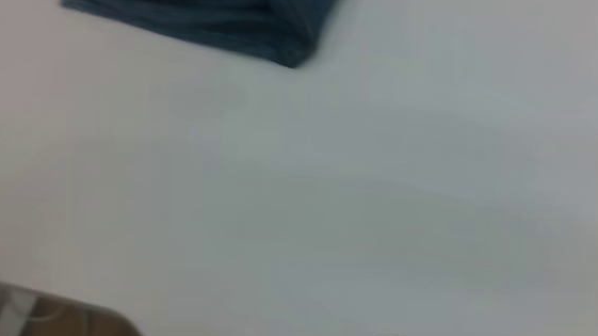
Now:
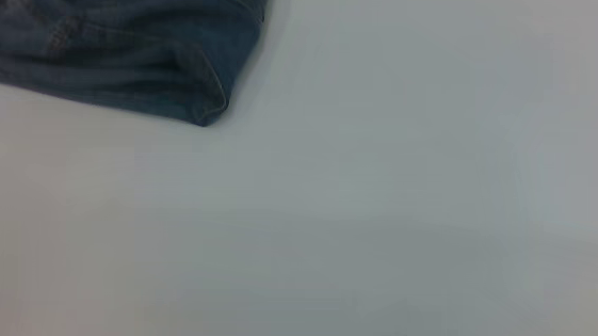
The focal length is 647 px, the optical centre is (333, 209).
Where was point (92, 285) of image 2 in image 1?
[193, 215]
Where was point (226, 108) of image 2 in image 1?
[313, 50]
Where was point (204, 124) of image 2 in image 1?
[292, 66]
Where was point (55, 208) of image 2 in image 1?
[160, 143]
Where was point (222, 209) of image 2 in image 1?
[308, 152]
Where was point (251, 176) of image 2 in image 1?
[336, 121]
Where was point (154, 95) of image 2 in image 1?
[248, 36]
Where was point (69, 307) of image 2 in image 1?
[174, 234]
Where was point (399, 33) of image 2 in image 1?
out of view
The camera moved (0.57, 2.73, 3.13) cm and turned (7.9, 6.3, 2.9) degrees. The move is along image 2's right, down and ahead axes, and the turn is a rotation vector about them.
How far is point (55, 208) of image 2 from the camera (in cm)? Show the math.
Same point in image 1: (160, 143)
Lens distortion: small
With the camera's turn undone = (160, 143) rotated by (-7.9, -6.3, -2.9) degrees = (81, 243)
Parallax in y = 243 - 208 = 35 px
Pixels from centre = 243 - 209 = 34 px
Depth = (focal length × move down - pixels from centre × move ahead) / parallax = (647 × 2.73 - 34 × 3.13) / 35 = (1766.31 - 106.42) / 35 = 1659.89 / 35 = 47.4 cm
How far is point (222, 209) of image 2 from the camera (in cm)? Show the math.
Same point in image 1: (308, 152)
Lens distortion: small
With the camera's turn undone = (308, 152) rotated by (-7.9, -6.3, -2.9) degrees = (236, 244)
Parallax in y = 244 - 209 = 35 px
Pixels from centre = 244 - 209 = 35 px
Depth = (focal length × move down - pixels from centre × move ahead) / parallax = (647 × 2.73 - 35 × 3.13) / 35 = (1766.31 - 109.55) / 35 = 1656.76 / 35 = 47.3 cm
